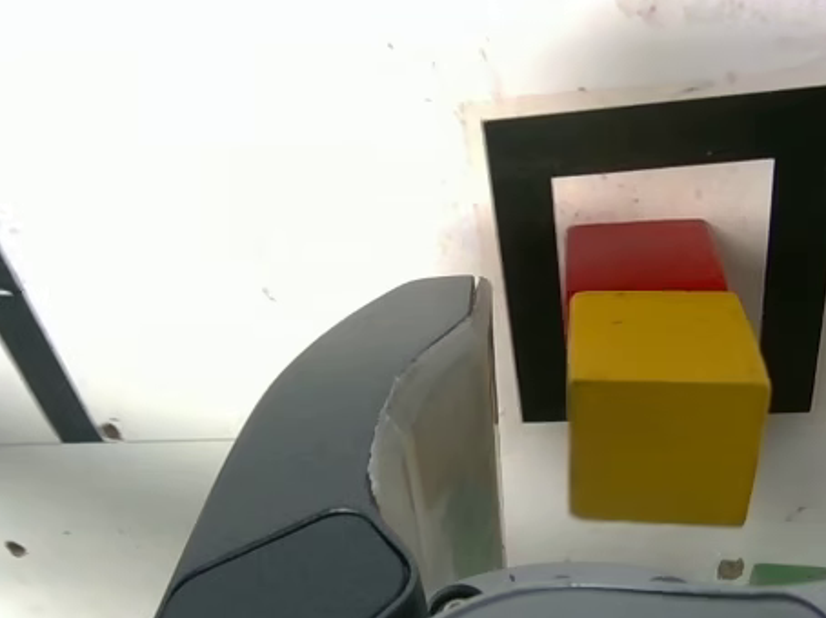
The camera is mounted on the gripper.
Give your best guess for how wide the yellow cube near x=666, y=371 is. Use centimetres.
4 centimetres
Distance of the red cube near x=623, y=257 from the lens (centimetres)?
19 centimetres
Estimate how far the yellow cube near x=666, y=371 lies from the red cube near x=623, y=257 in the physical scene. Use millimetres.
54 millimetres
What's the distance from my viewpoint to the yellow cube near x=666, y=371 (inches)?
6 inches
